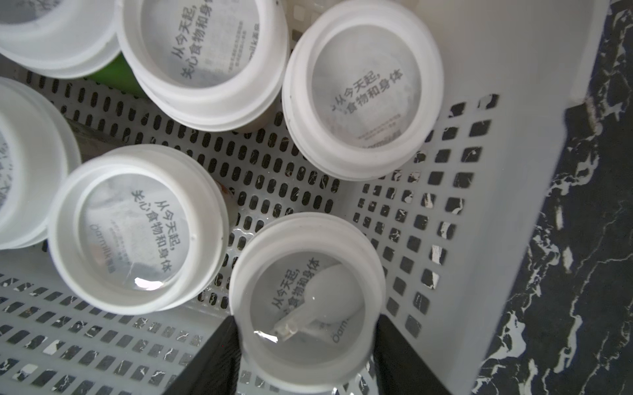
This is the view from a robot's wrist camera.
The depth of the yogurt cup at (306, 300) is 3.9 in.
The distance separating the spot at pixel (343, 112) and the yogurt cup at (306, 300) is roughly 3.2 in.
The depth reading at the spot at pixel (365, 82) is 4.0 in.
